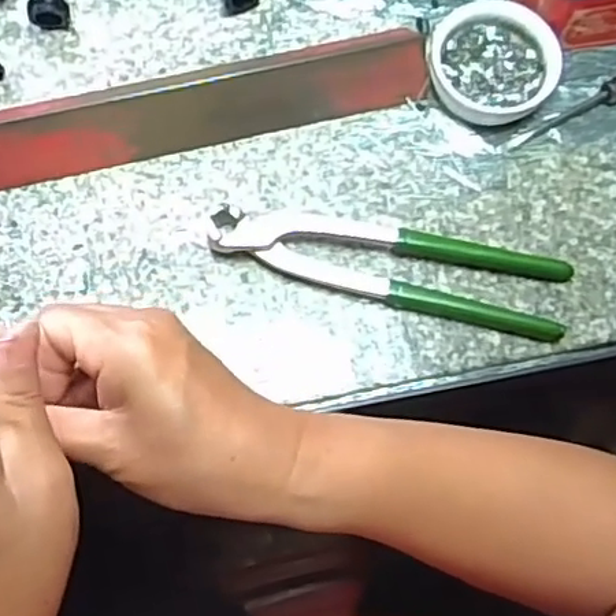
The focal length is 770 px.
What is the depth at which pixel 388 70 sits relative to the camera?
467 millimetres

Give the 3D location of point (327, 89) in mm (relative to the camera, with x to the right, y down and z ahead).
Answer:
(11, -126, 459)

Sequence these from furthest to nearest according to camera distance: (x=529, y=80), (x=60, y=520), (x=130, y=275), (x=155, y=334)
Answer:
(x=529, y=80), (x=130, y=275), (x=155, y=334), (x=60, y=520)

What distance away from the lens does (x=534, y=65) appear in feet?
1.562

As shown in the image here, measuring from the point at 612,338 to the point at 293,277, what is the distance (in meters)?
0.183

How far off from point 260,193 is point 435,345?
0.133 m

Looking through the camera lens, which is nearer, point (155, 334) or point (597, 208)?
point (155, 334)

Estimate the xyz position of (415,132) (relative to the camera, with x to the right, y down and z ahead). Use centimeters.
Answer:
(6.3, -10.4, 47.1)

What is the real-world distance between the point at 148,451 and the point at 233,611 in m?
0.372

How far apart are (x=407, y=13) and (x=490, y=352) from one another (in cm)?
22.1

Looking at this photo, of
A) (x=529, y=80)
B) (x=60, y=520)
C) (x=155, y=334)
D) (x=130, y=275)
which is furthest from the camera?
(x=529, y=80)

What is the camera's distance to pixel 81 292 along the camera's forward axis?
0.421m

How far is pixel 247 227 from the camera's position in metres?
0.430

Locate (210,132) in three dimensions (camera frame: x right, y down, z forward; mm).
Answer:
(-57, -101, 452)

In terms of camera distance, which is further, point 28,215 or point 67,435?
point 28,215

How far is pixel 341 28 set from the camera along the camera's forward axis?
19.33 inches

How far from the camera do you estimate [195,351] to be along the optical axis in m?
0.296

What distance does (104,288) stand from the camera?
0.423 m

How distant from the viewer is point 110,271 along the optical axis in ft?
1.398

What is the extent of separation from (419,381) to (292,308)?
8.1 centimetres

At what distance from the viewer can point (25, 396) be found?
10.20 inches
